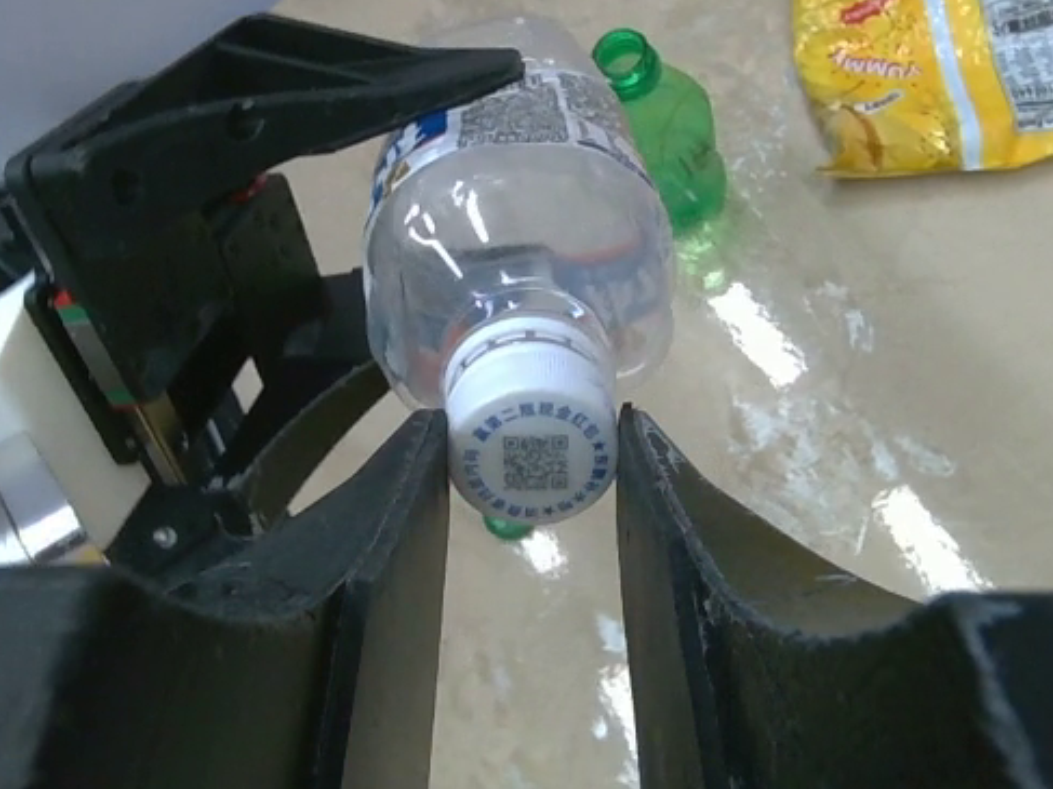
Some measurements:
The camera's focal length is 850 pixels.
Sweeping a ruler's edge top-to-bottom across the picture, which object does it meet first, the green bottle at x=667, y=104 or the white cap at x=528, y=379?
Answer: The green bottle.
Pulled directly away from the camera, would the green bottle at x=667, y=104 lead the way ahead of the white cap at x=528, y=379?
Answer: Yes.
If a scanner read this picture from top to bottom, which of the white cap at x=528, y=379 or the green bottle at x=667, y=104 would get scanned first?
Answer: The green bottle.
